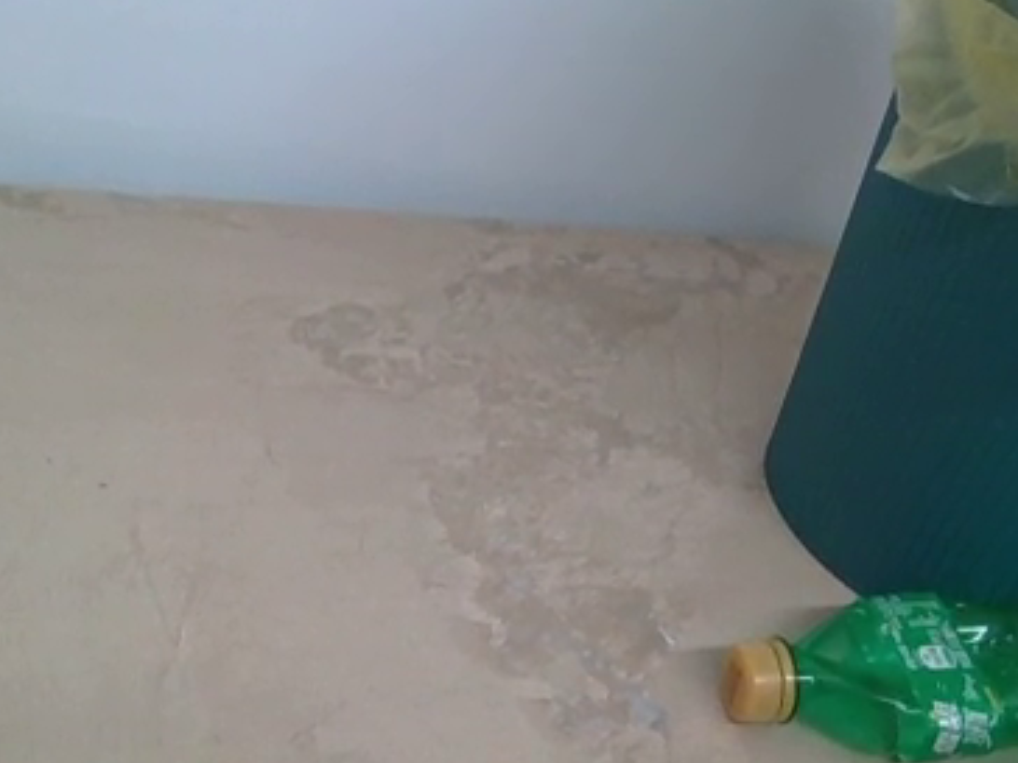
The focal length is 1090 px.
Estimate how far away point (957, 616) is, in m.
0.425
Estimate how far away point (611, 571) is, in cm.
46.0
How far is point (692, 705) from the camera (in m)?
0.410
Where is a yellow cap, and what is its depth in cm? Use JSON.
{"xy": [759, 666], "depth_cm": 39.4}
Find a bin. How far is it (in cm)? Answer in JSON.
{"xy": [1013, 423], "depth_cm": 41.0}
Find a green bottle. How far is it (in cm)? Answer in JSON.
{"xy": [907, 674], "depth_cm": 39.8}
